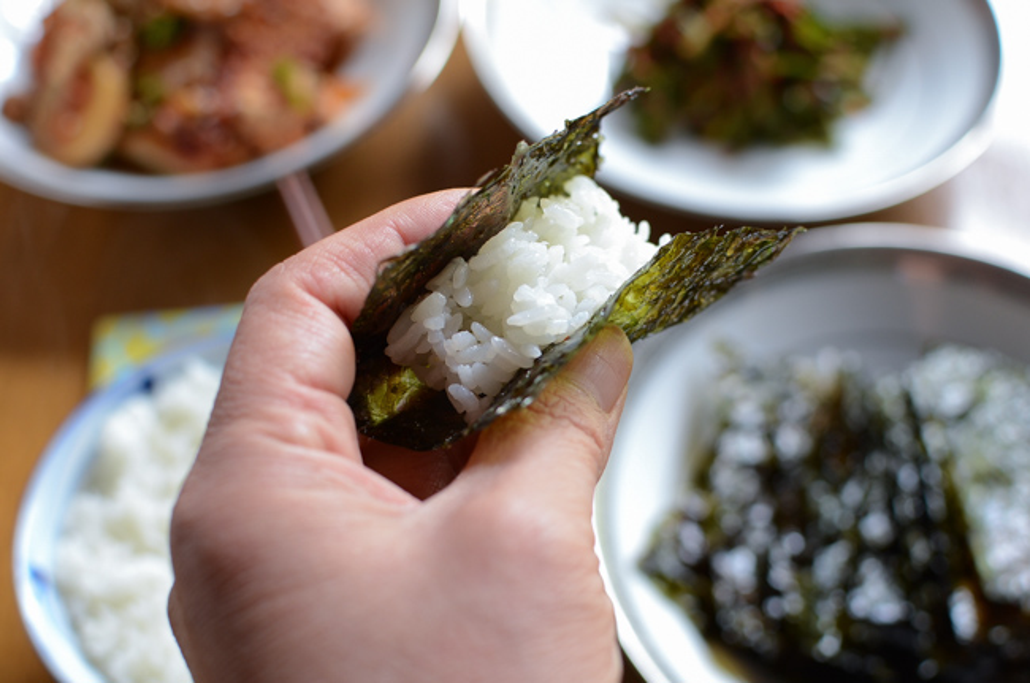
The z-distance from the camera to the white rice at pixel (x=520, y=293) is 209 millimetres.
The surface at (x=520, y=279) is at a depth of 213 millimetres.
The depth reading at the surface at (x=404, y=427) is 225 millimetres.
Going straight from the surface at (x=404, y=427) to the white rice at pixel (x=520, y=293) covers 35 millimetres.
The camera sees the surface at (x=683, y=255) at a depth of 217 millimetres.
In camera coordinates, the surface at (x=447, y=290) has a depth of 217 millimetres.
